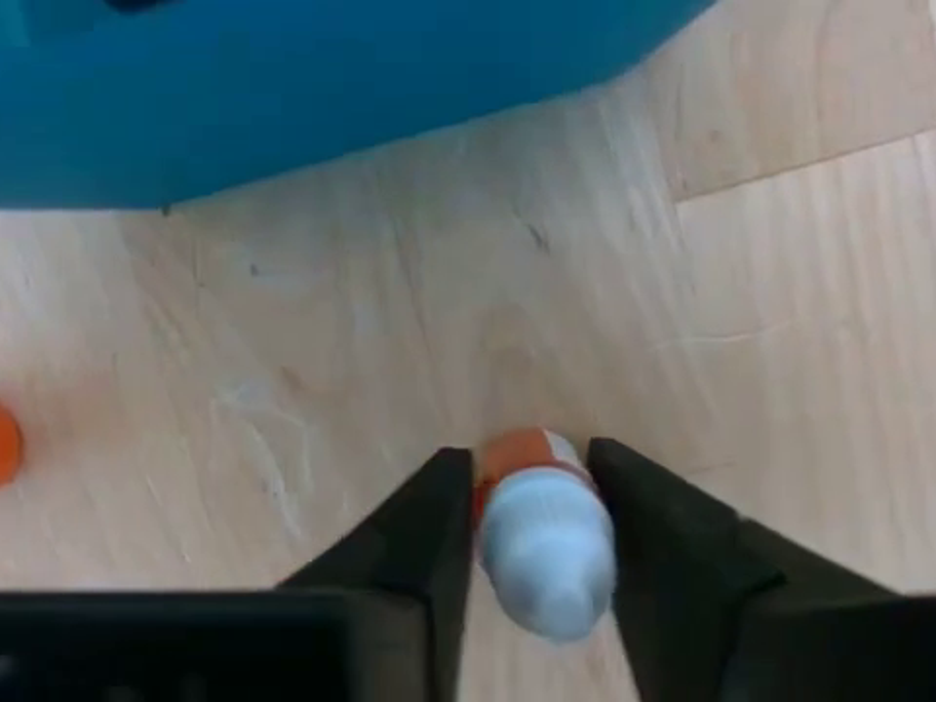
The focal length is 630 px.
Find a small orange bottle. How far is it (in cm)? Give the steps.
Location: (541, 511)
Edges: (476, 540), (614, 530)
Span in the image = √((614 - 476)² + (540 - 530)²) = 138 px
True span ≈ 1.7 cm
Depth = focal length × true span / span in the image = 630 × 1.7 / 138 = 7.8 cm
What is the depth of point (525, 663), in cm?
11.6
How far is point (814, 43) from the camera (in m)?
0.11
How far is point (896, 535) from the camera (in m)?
0.11
